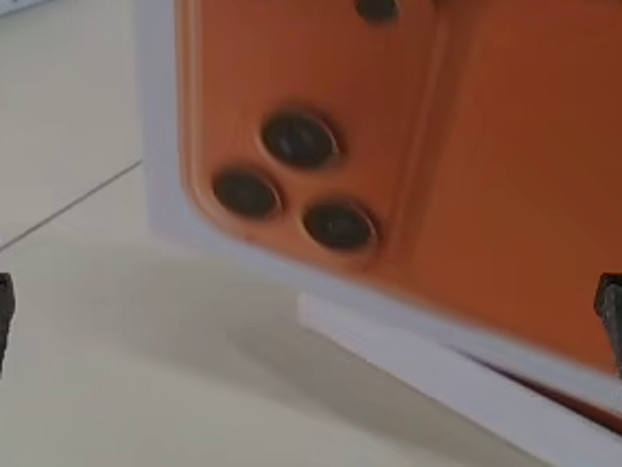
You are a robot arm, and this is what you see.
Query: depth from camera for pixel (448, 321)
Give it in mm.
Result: 199 millimeters
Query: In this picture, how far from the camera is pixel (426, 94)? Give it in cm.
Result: 16.2 centimeters
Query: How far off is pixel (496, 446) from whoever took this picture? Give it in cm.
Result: 23.1 centimeters
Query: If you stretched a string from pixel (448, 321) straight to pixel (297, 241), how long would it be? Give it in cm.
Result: 3.9 centimeters
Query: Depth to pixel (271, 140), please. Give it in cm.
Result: 18.6 centimeters
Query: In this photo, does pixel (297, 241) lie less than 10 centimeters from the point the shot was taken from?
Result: No
